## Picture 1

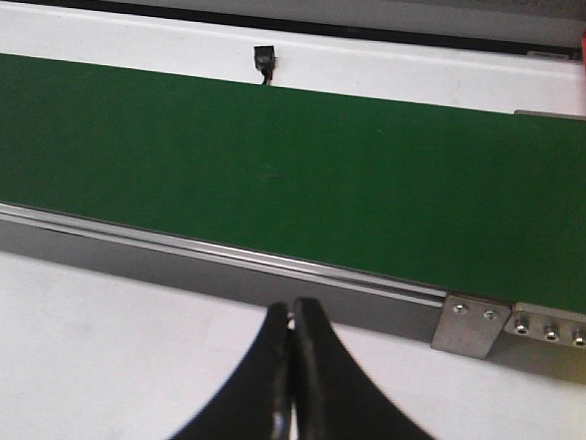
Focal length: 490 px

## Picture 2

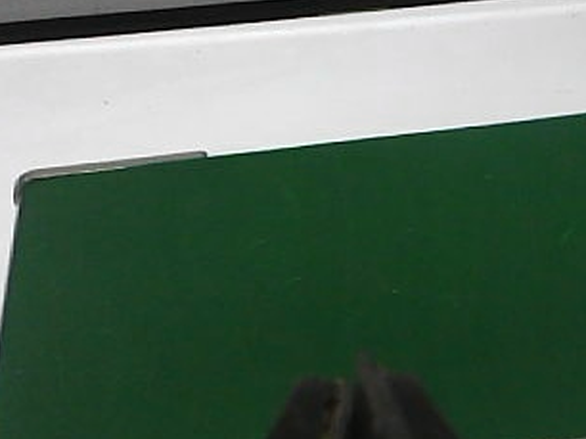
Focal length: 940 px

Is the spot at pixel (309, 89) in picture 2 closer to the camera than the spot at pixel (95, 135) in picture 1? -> no
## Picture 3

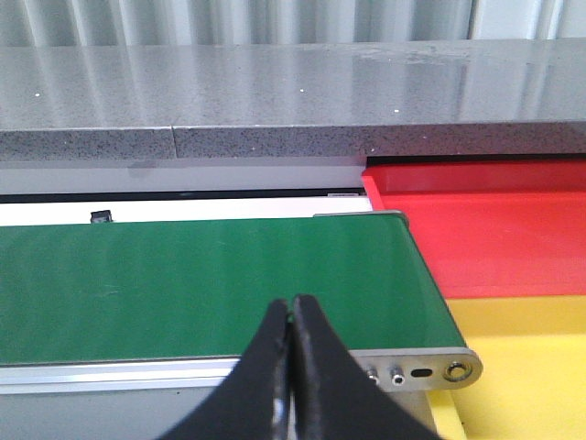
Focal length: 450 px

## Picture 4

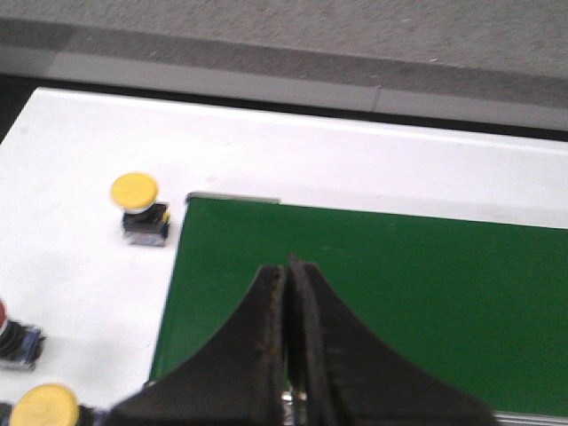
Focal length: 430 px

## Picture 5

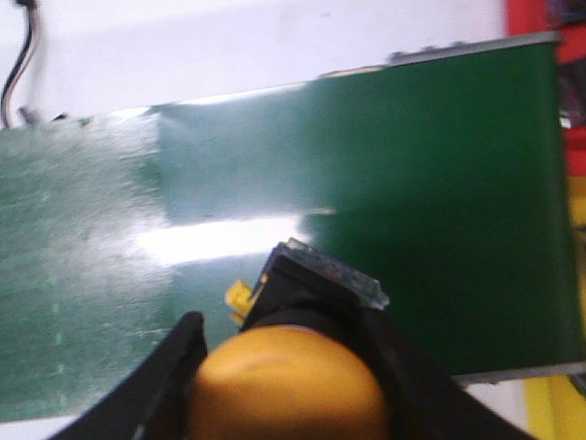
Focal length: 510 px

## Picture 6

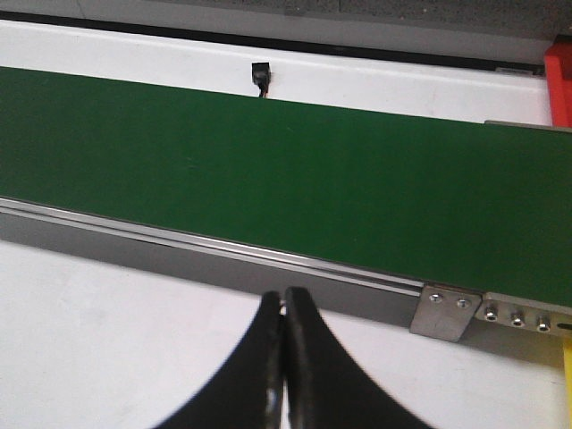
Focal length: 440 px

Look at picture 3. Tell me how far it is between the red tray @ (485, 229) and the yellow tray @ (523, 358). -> 7.1 inches
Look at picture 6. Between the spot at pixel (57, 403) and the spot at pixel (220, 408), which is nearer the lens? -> the spot at pixel (220, 408)
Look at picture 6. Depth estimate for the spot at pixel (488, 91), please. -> 18.5 inches
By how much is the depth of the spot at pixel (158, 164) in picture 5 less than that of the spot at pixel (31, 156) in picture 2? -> 10.2 inches
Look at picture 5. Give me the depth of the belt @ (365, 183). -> 9.5 inches
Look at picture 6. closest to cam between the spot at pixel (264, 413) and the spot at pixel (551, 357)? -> the spot at pixel (264, 413)
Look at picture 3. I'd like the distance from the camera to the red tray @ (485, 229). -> 18.8 inches
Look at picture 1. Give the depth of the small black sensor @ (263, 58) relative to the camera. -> 19.6 inches
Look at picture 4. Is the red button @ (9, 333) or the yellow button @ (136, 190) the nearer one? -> the red button
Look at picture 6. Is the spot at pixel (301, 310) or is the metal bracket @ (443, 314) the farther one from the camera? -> the metal bracket @ (443, 314)
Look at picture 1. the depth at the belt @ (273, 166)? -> 13.0 inches
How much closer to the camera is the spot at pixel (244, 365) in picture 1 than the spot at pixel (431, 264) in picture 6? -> 7.4 inches
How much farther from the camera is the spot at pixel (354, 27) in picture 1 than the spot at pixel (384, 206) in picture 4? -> 2.8 inches
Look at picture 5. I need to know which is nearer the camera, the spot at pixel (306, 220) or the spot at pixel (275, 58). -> the spot at pixel (306, 220)
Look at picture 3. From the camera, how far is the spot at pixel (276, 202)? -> 21.6 inches
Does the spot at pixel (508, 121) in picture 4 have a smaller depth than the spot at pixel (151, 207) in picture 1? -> no
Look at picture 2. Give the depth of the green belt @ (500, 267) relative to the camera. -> 13.6 inches
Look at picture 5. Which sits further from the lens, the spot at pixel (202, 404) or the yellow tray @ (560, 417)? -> the yellow tray @ (560, 417)
